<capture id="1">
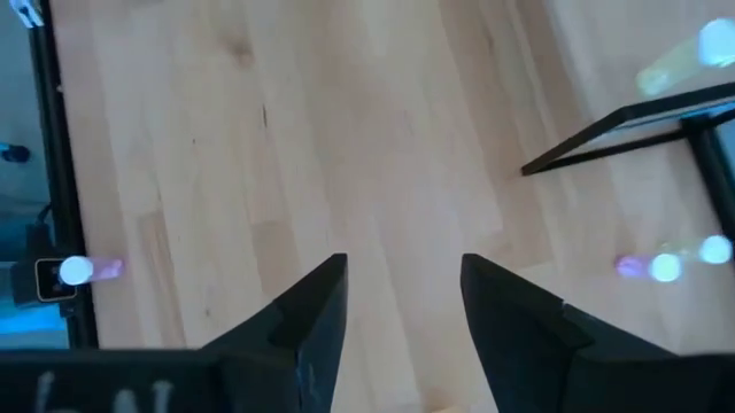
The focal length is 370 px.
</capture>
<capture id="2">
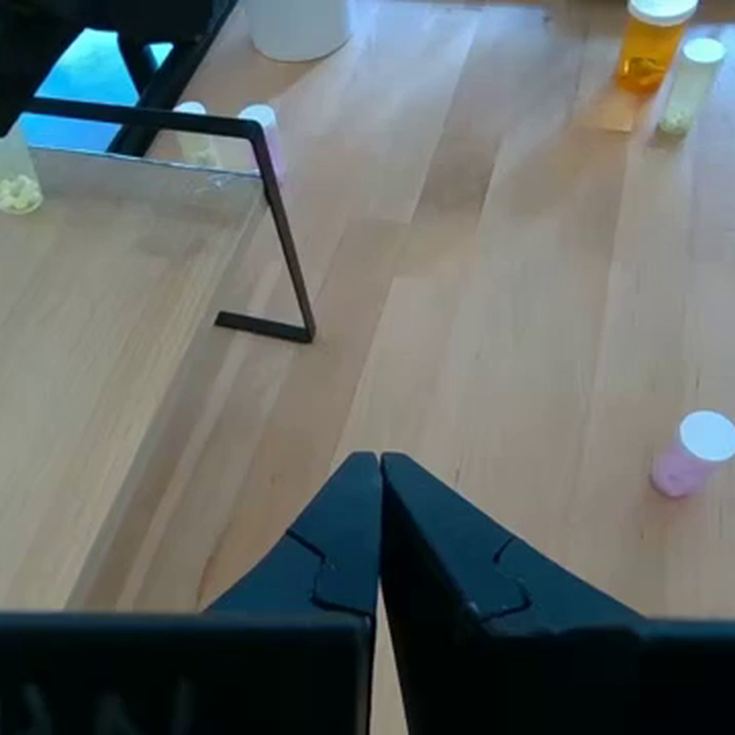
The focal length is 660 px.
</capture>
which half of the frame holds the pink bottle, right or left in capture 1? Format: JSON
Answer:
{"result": "left"}
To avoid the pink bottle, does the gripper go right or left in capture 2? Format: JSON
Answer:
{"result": "left"}
